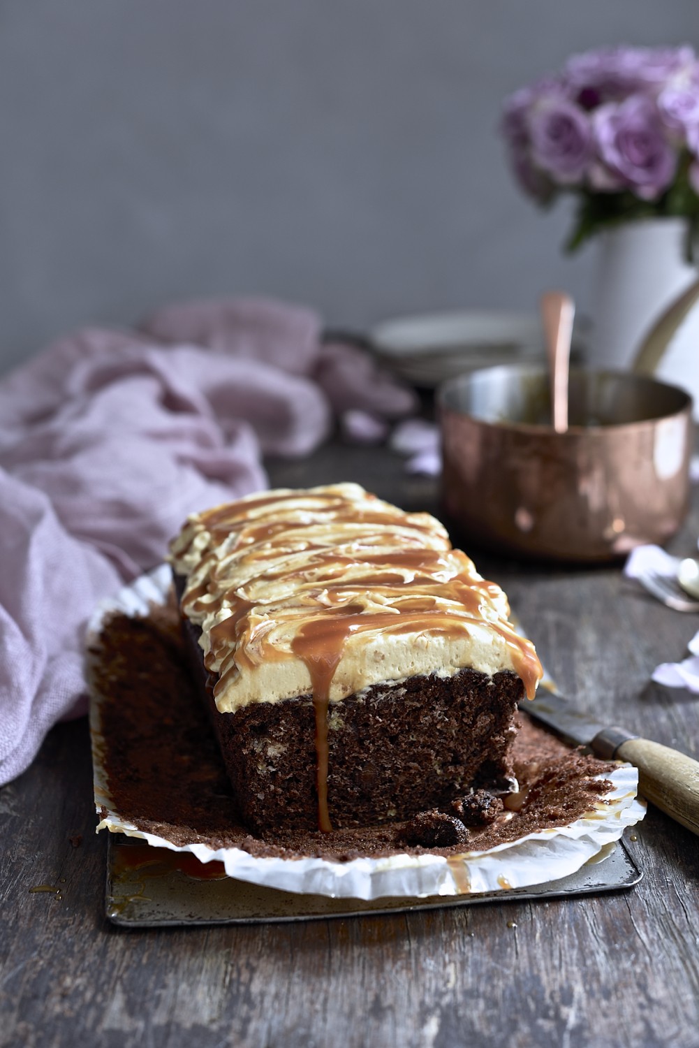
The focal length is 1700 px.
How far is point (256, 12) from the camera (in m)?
1.405
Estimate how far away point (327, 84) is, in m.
1.426
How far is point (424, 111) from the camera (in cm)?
143.5
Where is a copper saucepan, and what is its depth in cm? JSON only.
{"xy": [568, 465], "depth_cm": 88.6}
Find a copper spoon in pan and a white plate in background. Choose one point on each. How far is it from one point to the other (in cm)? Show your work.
Copper spoon in pan: pixel (558, 350), depth ≈ 97.5 cm
White plate in background: pixel (457, 341), depth ≈ 127.3 cm
Difference in the image plane ≈ 5.3 cm
Depth difference = 127.3 - 97.5 = 29.8 cm
Total distance = sqrt(difference in the image plane^2 + depth difference^2) = sqrt(5.3^2 + 29.8^2) = 30.3 cm
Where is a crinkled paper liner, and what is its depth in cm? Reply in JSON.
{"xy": [385, 871], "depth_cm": 64.5}
